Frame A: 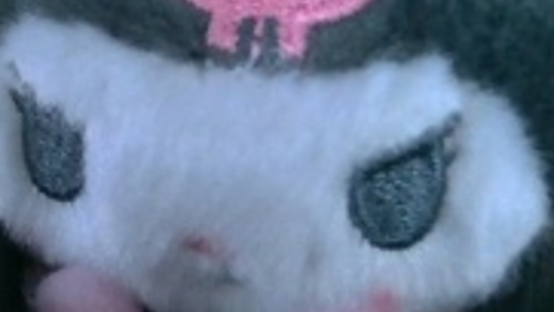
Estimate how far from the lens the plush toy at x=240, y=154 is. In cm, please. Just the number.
6.3
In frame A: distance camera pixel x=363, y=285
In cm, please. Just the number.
7.0
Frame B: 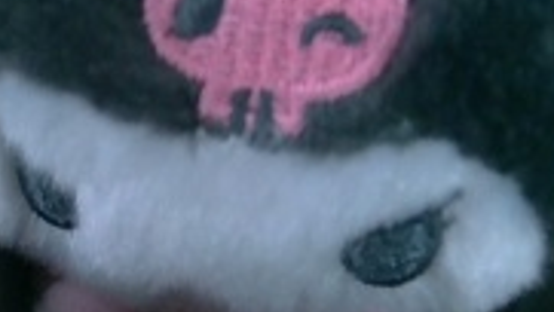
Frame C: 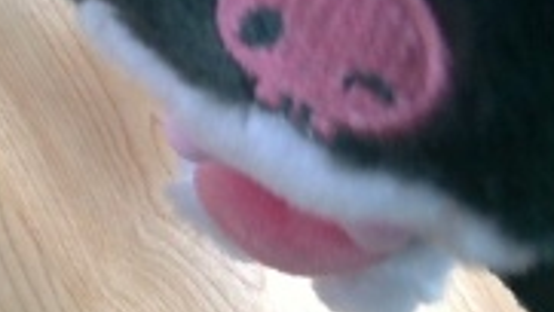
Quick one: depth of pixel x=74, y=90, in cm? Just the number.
18.1
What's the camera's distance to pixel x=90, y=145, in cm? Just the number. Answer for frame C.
18.4
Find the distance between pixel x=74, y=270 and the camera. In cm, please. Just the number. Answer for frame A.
7.1
